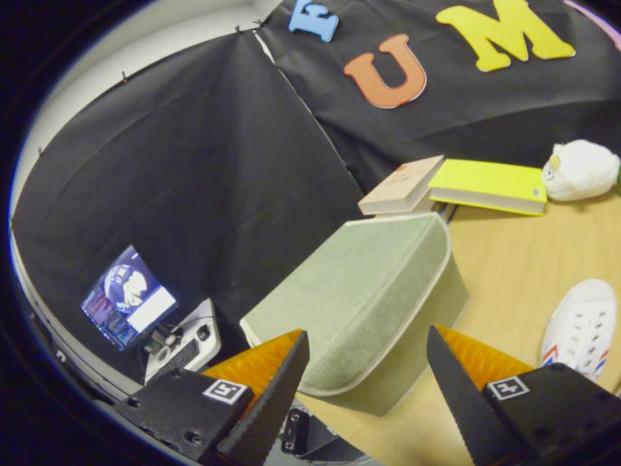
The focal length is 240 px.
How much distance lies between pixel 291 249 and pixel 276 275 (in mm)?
145

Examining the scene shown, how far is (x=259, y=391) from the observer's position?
76mm

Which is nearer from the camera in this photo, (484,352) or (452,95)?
(484,352)

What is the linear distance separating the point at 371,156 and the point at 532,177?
695 millimetres

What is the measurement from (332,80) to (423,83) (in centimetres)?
43.4

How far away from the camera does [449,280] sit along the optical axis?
266 millimetres

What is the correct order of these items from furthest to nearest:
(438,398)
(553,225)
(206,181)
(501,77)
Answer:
(206,181) > (501,77) > (553,225) > (438,398)

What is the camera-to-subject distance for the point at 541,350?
14.0 cm

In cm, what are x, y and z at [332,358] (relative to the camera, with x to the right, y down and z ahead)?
(1.3, 12.2, 17.9)

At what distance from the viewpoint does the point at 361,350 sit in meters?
0.191

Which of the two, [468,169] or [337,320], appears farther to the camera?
[468,169]

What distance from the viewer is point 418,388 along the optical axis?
215 millimetres

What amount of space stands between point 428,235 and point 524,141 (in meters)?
0.587

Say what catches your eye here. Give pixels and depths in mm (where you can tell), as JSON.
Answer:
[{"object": "wooden table", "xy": [540, 250], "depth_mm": 260}, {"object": "yellow-green book", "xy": [489, 184], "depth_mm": 393}, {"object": "white plush toy", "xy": [581, 171]}, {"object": "tan book", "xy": [402, 184], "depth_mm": 562}, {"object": "pale green fabric storage box", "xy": [361, 294], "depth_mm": 221}, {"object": "lit screen", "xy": [127, 299]}]

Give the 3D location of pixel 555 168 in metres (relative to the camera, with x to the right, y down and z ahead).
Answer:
(0.473, -0.155, 0.268)

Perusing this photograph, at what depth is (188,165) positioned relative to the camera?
2.920 ft

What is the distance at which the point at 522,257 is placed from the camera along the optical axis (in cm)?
28.0

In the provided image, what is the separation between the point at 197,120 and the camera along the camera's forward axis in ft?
2.890
